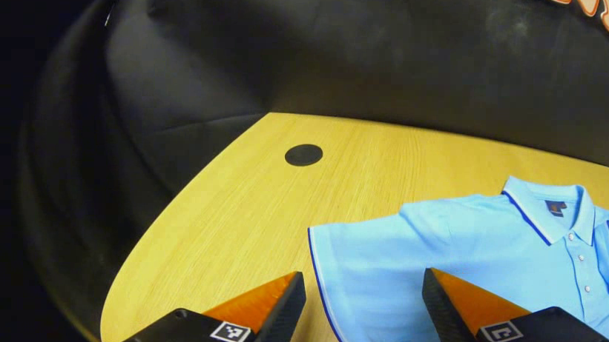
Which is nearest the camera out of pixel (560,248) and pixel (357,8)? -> pixel (560,248)
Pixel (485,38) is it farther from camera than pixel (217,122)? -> no
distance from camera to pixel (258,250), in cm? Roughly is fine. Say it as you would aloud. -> twenty centimetres
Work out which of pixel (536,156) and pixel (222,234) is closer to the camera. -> pixel (222,234)
